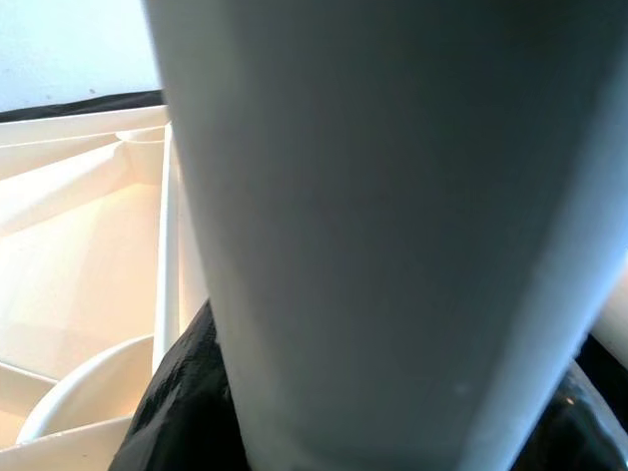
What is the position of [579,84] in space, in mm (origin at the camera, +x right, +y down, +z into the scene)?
(29, -17, 43)

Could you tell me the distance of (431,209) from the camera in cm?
4.7

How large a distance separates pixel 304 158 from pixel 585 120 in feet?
0.107

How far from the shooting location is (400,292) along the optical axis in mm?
50

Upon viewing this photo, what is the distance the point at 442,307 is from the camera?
51 millimetres

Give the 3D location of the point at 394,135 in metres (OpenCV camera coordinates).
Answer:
(0.009, -0.011, 0.044)

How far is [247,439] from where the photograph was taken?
2.55 inches

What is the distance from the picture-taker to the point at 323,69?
4.4 centimetres

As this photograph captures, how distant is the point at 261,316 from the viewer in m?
0.057

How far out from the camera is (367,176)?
0.151ft

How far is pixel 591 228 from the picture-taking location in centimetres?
5.4

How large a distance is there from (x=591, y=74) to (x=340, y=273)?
1.41 inches

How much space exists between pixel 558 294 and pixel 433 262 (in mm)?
21

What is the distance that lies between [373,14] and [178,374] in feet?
0.185

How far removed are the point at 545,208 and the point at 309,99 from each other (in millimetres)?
31

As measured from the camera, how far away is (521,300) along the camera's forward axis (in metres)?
0.052

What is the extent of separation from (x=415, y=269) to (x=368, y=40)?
27mm

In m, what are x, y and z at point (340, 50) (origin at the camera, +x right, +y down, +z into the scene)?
(0.003, -0.020, 0.043)
